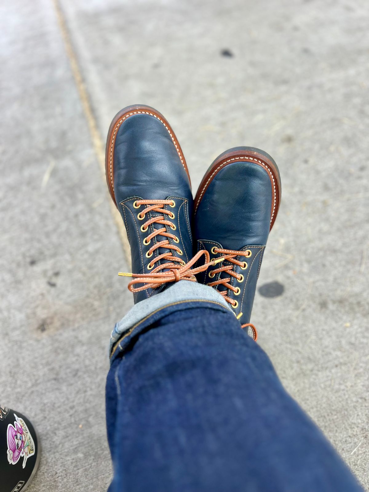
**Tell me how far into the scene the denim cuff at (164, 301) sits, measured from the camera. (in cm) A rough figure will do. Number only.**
64

